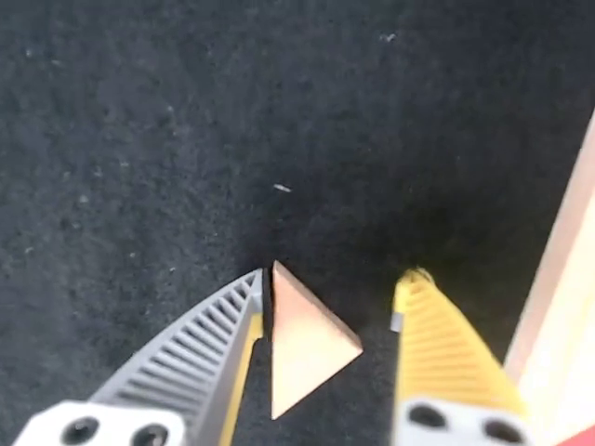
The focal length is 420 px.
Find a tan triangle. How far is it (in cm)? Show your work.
Location: (303, 348)
Endpoints: (271, 340), (360, 340)
Apparent size = 360 - 271 = 89 px
Real size ≈ 2.4 cm
Depth = focal length · real size / apparent size = 420 · 2.4 / 89 = 11.3 cm
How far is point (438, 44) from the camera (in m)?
0.092
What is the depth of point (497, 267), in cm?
11.0
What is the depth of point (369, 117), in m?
0.097
